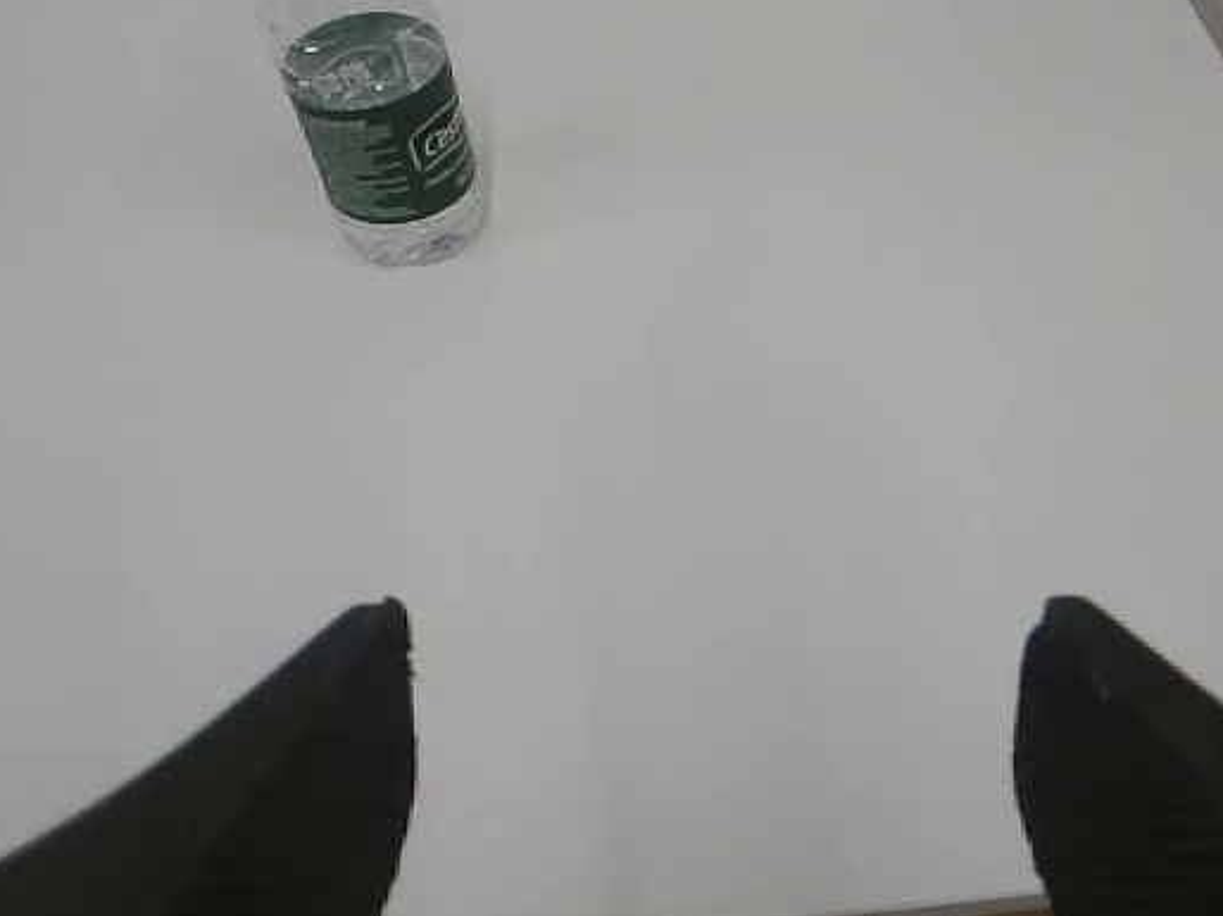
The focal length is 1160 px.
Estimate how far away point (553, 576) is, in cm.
37.7
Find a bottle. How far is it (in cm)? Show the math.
Location: (343, 8)
Opposite edges: (285, 87), (439, 30)
Apparent size = √((439 - 285)² + (87 - 30)²) = 164 px
True size ≈ 5.6 cm
Depth = focal length · true size / apparent size = 1160 · 5.6 / 164 = 39.6 cm
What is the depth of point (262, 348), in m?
0.44
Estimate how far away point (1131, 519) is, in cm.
38.7
